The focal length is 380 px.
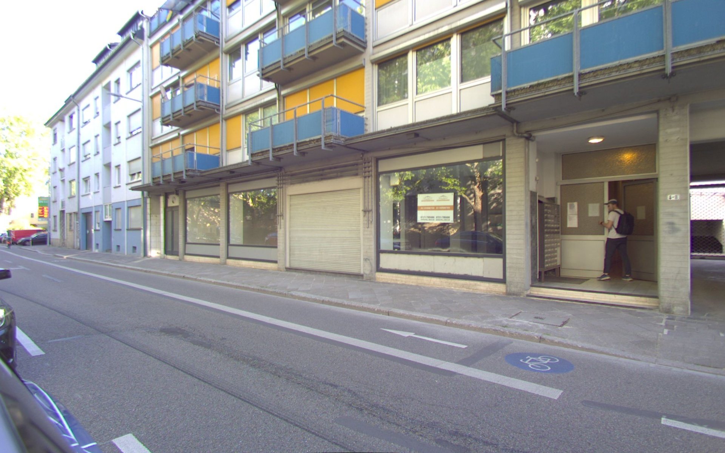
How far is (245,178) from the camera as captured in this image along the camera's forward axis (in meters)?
14.6

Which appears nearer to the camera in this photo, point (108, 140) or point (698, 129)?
point (698, 129)

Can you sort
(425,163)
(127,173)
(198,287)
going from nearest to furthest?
(425,163) < (198,287) < (127,173)

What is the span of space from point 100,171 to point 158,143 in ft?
35.9

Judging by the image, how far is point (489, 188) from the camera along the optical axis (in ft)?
52.8

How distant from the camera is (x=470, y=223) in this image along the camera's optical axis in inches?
586

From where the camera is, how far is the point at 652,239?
27.8 ft

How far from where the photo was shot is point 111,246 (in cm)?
2559

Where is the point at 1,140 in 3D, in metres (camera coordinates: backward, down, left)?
(-77.55, -17.03, 73.10)

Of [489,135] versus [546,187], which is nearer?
[489,135]

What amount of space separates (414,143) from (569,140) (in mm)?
3475

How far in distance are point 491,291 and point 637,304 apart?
2.60 meters

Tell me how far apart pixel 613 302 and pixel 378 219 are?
557cm

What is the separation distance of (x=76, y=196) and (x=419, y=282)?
113 feet

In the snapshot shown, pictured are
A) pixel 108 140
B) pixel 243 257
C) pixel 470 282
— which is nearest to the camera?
pixel 470 282

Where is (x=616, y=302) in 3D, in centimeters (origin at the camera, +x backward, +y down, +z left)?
(-692, 138, -477)

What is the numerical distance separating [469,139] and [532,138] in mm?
1302

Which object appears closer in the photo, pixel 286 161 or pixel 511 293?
pixel 511 293

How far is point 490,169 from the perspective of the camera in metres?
9.70

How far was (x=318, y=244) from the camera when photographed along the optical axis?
39.5 ft

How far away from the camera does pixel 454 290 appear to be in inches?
347

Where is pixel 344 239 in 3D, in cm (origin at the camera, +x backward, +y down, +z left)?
(-1132, 41, 37)

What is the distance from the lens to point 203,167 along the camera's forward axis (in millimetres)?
15317
